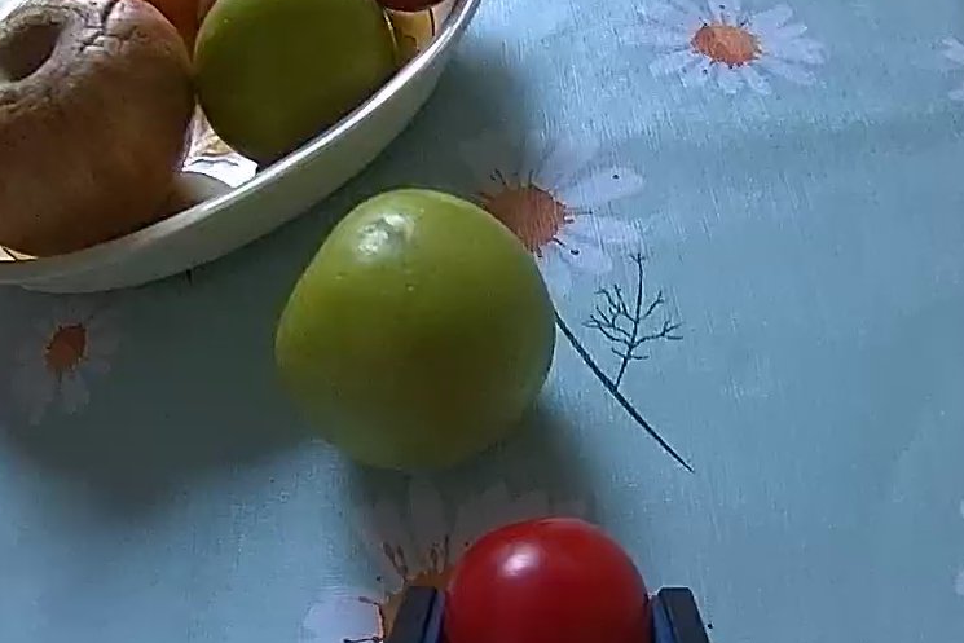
**Question:** Give the 3D distance separating the red tomato at pixel <549, 630> and the green apple at pixel <412, 344>. Use inches. No need to be exact.
**Answer:** around 2 in

**Question:** What would you say the width of the green apple at pixel <412, 344> is in inches? No need to be exact.
**Answer:** around 2 in

